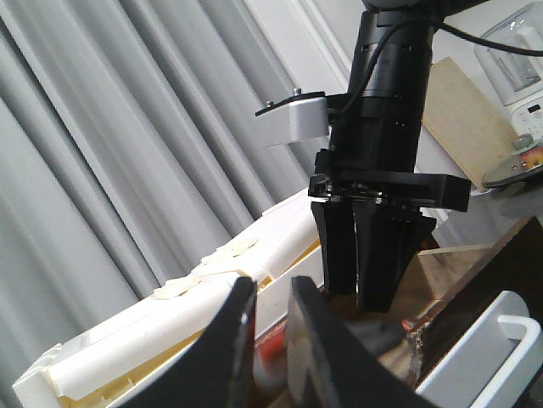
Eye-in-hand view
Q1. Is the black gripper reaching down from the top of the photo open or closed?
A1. It is at least partly open, with a gap between its two fingers.

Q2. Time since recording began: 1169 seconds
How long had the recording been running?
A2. The recording had been running for 1169 seconds.

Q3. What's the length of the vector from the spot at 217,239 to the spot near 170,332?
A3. My estimate is 57 centimetres.

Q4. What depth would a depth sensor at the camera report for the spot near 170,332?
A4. 30 centimetres from the camera.

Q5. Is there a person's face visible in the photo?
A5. No, there isn't.

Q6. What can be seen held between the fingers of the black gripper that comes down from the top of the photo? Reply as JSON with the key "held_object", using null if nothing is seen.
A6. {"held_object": null}

